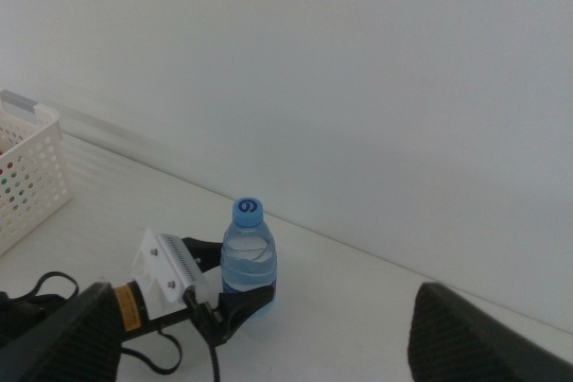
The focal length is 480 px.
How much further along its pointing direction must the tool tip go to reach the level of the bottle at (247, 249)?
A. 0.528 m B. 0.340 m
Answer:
B.
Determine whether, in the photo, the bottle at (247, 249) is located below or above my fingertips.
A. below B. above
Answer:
B.
